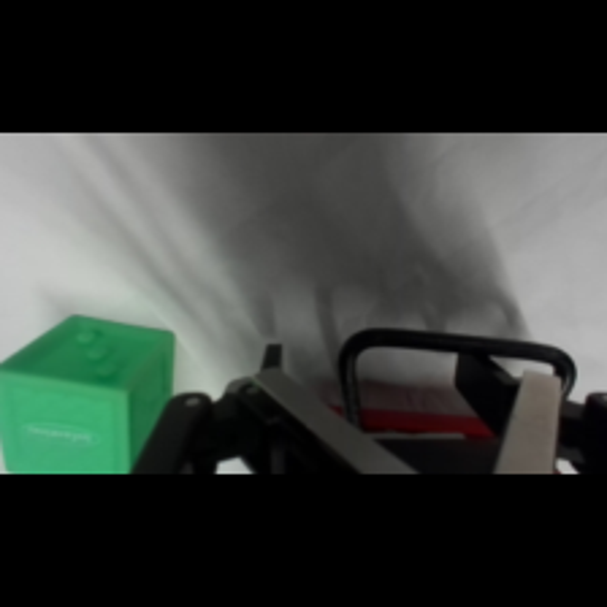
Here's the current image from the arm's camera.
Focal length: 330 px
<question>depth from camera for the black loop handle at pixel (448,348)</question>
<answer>5.5 inches from the camera.</answer>
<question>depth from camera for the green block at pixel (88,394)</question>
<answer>5.1 inches from the camera.</answer>
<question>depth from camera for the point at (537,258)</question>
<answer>6.1 inches from the camera.</answer>
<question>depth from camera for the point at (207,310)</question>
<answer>6.6 inches from the camera.</answer>
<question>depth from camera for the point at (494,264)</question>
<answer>6.1 inches from the camera.</answer>
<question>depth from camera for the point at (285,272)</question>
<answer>6.3 inches from the camera.</answer>
